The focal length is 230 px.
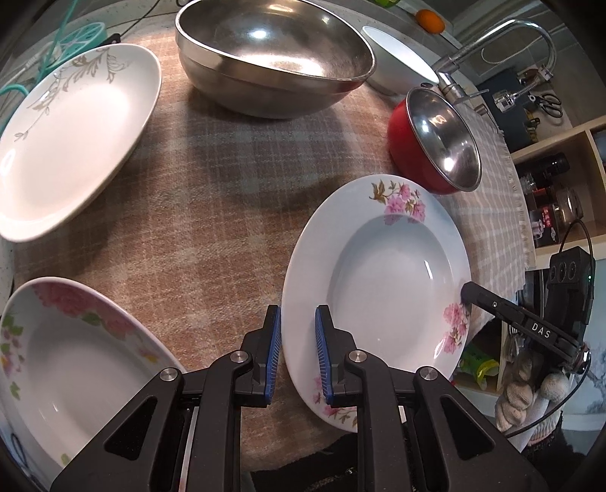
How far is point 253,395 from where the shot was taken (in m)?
0.065

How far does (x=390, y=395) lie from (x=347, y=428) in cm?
10.2

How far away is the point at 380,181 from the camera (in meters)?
0.157

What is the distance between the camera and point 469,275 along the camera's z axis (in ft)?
0.628

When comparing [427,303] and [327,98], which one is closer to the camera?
[327,98]

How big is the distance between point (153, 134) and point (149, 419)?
0.169 m

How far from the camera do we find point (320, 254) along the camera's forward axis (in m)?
0.134

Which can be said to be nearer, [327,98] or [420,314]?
[327,98]

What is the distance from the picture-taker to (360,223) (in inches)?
5.82

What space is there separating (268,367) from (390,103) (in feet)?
0.955

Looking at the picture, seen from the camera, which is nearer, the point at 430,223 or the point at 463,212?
the point at 430,223

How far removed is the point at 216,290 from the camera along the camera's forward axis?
13.6 centimetres

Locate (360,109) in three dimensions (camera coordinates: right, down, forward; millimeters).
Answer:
(63, -144, 200)

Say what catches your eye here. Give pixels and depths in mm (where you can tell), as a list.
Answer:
- pink-flowered plate (72, 363)
- tap (483, 41)
- small white bowl (398, 64): 159 mm
- large steel bowl (273, 56): 146 mm
- white leaf-patterned plate (76, 132)

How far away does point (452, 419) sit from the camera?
0.155 feet

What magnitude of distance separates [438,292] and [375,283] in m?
0.079

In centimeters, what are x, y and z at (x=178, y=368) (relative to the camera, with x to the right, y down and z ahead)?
(-5.8, 5.6, 9.1)

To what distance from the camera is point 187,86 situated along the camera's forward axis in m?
0.140
